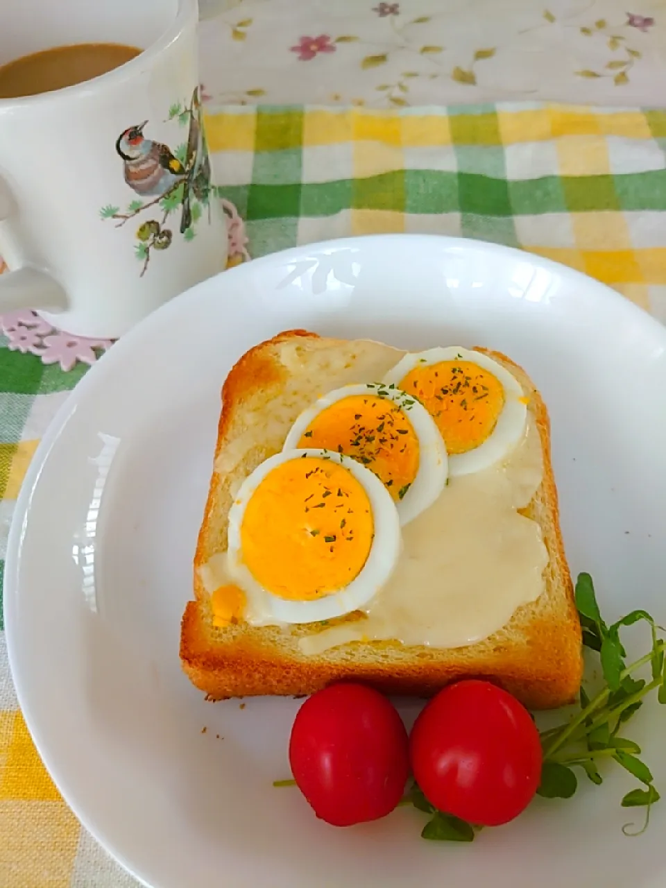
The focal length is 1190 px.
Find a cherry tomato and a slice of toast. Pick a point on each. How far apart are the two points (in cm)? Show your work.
Cherry tomato: at (477, 752), depth ≈ 29.0 cm
Slice of toast: at (376, 664), depth ≈ 32.4 cm
Gap in the image plane ≈ 2.8 cm
Depth gap = 32.4 - 29.0 = 3.4 cm
Total distance = √(gap in the image plane² + depth gap²) = √(2.8² + 3.4²) = 4.4 cm
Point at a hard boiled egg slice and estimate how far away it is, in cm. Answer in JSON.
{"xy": [311, 536], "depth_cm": 32.0}
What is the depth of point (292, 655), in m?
0.325
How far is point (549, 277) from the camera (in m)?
0.386
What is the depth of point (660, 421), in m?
0.358
